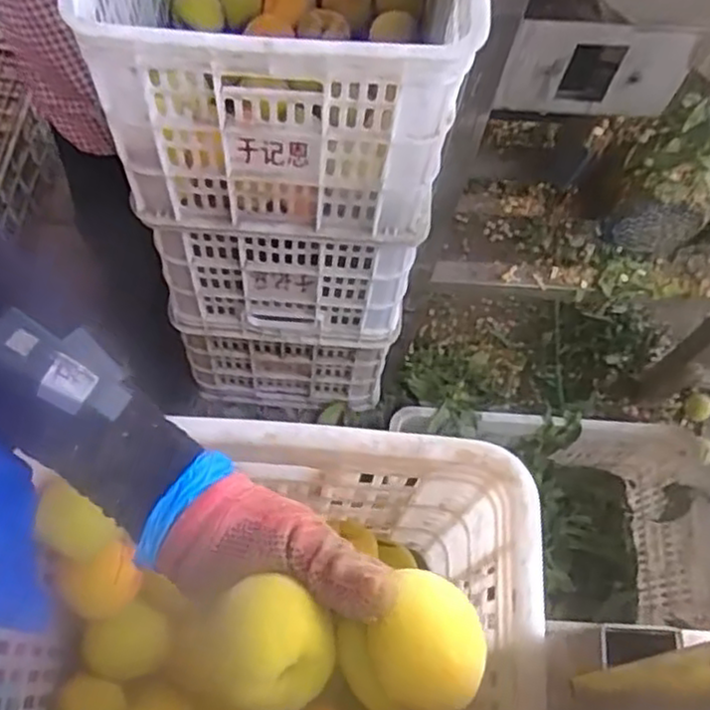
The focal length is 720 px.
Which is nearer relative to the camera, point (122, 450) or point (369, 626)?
point (369, 626)

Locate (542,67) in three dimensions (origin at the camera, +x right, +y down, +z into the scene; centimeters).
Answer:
(19.1, -29.5, 80.0)

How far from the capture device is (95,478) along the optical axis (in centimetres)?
35.2

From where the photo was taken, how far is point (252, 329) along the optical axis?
1.068 meters

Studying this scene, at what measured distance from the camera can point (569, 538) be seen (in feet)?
4.370

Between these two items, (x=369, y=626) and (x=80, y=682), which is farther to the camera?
(x=80, y=682)

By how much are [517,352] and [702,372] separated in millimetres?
381

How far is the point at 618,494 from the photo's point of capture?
4.738 feet

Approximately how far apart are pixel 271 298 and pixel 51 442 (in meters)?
0.655

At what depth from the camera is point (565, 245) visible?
1741 mm

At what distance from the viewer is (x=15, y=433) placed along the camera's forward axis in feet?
1.126

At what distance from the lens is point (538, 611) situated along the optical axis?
0.420 m

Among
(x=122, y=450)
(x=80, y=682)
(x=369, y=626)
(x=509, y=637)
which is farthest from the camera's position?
(x=80, y=682)

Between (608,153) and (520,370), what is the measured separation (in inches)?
22.73

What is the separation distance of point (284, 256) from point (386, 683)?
25.54 inches

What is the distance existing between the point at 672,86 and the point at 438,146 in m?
0.298

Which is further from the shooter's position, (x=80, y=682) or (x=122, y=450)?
(x=80, y=682)

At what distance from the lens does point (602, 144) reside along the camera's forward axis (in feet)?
3.577

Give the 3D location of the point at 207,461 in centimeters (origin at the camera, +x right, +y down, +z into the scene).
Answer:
(-7.8, 5.7, 36.5)

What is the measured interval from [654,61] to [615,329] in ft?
2.900

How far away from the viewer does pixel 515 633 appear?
418 mm

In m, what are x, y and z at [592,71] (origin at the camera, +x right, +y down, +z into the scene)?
(0.355, -0.424, 1.172)

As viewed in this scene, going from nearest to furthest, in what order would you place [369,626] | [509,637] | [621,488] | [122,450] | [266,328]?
[369,626] < [122,450] < [509,637] < [266,328] < [621,488]
